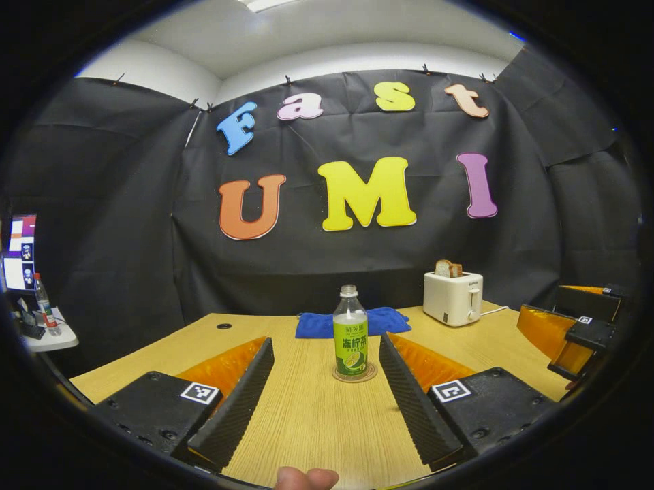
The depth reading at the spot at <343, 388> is 0.284 m.
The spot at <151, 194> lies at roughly 0.679 m from the camera.
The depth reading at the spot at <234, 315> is 0.727 m.
